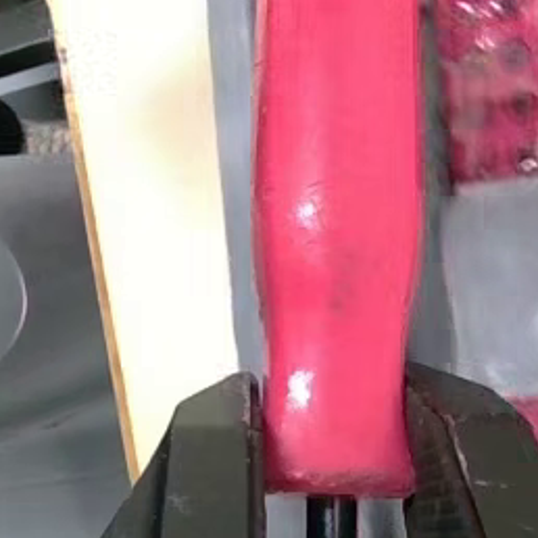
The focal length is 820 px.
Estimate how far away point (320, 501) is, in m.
0.09
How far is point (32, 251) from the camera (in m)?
0.25
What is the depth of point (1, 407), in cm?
24.5
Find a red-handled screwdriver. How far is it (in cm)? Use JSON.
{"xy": [334, 184], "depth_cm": 8.6}
